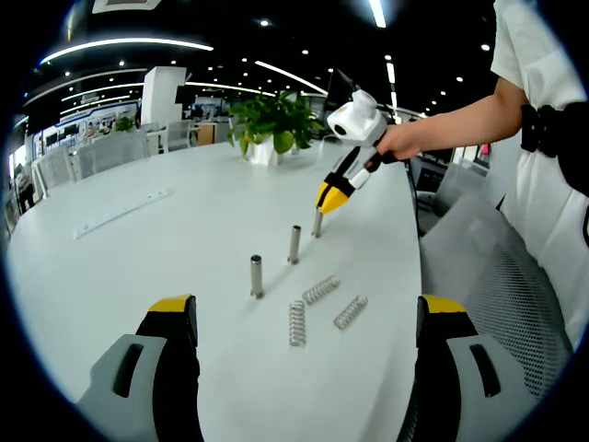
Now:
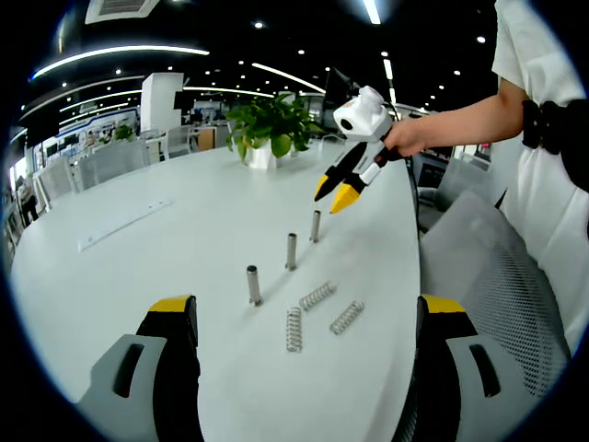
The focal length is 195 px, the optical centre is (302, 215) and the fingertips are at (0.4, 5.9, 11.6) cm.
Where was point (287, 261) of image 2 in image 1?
[290, 254]
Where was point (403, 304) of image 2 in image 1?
[404, 303]
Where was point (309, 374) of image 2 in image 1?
[313, 369]
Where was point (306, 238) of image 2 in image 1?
[309, 234]
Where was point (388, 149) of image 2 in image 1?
[381, 154]
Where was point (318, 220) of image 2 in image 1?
[321, 216]
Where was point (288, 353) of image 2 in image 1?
[290, 348]
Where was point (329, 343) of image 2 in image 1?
[331, 338]
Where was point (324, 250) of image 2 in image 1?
[326, 245]
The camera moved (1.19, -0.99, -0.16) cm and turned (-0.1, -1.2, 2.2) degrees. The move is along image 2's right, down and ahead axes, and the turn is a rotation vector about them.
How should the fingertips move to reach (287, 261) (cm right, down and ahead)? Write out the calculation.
Same point in image 1: (290, 254)
Lens distortion: small
With the camera's turn undone = (290, 254) rotated by (0.1, 1.2, -2.2) degrees = (296, 254)
Shift in x = 296 - 287 = 9 px, too small to triangulate
Depth by eye ≈ 27.2 cm
Right of the camera = (x - centre x) * depth / focal length = (287 - 302) * 27.2 / 195 = -2.1 cm
Down from the camera = (y - centre y) * depth / focal length = (261 - 215) * 27.2 / 195 = 6.4 cm
From the fingertips = (right, down, depth) - fingertips = (-2.1, 6.4, 27.2) - (0.4, 5.9, 11.6) = (-2.5, 0.5, 15.6) cm
If I closed now, would that point be between the fingertips? no
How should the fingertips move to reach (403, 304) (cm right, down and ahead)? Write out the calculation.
Same point in image 1: (404, 303)
Lens distortion: too large to triangulate
Depth by eye ≈ 22.5 cm
Right of the camera ≈ 14.0 cm
Down from the camera ≈ 12.3 cm
From the fingertips = (right, down, depth) - fingertips = (14.0, 12.3, 22.5) - (0.4, 5.9, 11.6) = (13.6, 6.4, 10.9) cm
If I closed now, would that point be between the fingertips? no
